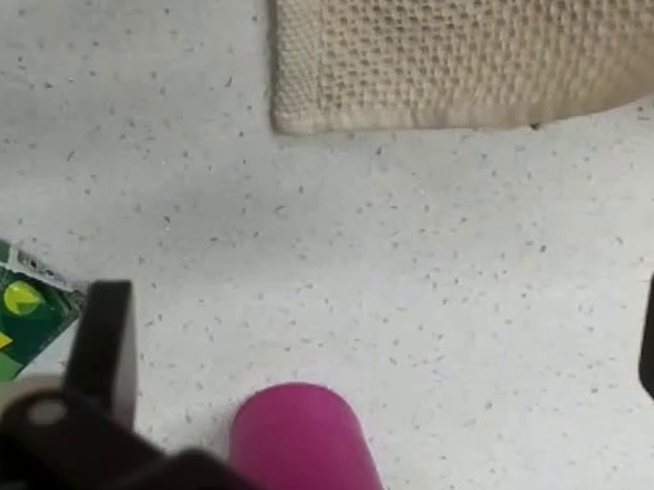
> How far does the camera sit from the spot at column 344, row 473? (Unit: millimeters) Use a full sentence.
The range from the camera to the spot at column 344, row 473 is 358 mm.
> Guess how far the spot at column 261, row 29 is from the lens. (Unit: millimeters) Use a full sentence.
The estimated depth of the spot at column 261, row 29 from the camera is 329 mm.
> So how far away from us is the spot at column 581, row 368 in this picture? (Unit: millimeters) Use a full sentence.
The spot at column 581, row 368 sits 425 mm from the camera.
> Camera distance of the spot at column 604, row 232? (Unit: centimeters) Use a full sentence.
Seen from the camera, the spot at column 604, row 232 lies at a depth of 39.0 cm.
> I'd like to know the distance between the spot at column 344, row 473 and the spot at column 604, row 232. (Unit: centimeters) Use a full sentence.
The spot at column 344, row 473 and the spot at column 604, row 232 sit about 13.9 cm from each other.
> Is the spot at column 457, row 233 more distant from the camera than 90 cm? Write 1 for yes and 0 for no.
0
